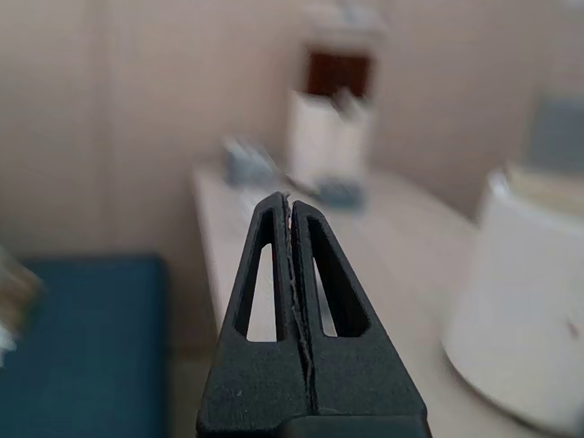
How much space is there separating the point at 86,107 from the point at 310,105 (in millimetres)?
631

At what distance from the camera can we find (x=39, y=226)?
1.289 meters

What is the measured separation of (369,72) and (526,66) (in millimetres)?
692

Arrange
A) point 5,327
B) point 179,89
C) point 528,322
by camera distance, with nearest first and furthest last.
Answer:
point 528,322
point 5,327
point 179,89

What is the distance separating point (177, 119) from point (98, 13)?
34.3 cm

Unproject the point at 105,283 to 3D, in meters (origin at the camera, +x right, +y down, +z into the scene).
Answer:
(-0.536, 0.186, 1.199)

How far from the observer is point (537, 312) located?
475 mm

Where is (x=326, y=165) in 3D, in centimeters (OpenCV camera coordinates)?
(8.6, -13.9, 116.0)

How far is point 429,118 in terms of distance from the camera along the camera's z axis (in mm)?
1508

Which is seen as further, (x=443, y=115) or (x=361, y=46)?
(x=443, y=115)

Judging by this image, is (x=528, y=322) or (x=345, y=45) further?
(x=345, y=45)

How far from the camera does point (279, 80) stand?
52.07 inches

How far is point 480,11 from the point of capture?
139.7 cm

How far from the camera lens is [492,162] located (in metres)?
1.661

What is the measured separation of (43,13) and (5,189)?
1.677ft

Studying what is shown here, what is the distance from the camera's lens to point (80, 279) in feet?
3.962

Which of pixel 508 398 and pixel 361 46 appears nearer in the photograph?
pixel 508 398

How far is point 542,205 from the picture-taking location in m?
0.464

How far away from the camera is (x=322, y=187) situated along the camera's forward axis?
1.117 m

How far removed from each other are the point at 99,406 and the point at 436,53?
134.6cm

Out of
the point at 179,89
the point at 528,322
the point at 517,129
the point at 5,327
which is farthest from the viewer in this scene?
the point at 517,129

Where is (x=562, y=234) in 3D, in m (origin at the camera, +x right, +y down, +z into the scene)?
(0.256, 0.015, 0.446)

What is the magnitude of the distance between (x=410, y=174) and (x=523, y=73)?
1.584ft
